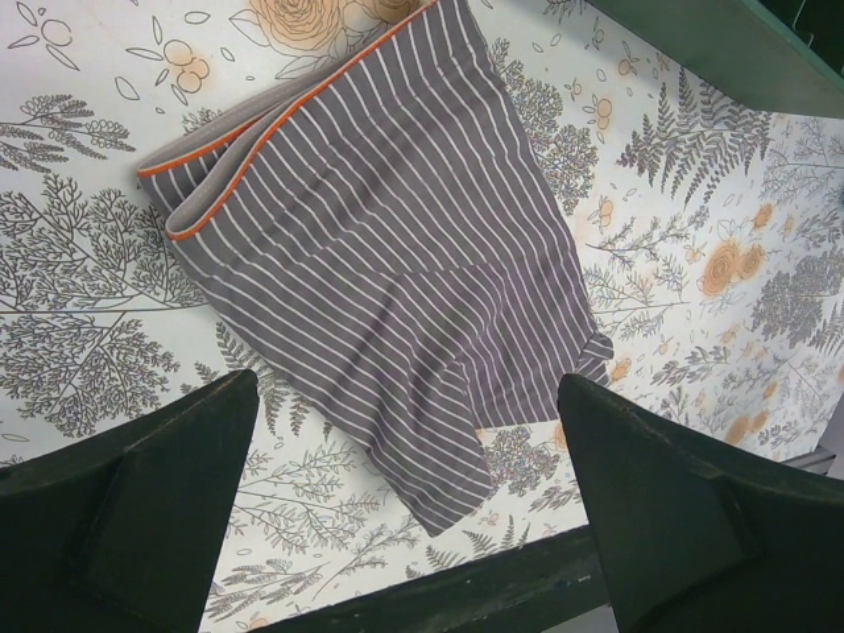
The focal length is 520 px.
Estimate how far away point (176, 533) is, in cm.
10.0
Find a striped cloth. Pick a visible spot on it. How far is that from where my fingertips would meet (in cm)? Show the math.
Where the fingertips would meet: pixel (406, 383), depth: about 14.9 cm
Striped cloth: pixel (364, 218), depth: about 23.2 cm
Forward = object depth - fingertip depth = 23.2 - 14.9 = 8.3 cm
Right of the fingertips: about -2.0 cm
Down from the fingertips: about -6.4 cm
Total distance = sqrt(forward^2 + right^2 + down^2) = sqrt(8.3^2 + (-2.0)^2 + (-6.4)^2) = 10.7 cm
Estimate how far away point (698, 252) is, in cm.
38.4
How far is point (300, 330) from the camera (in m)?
0.25
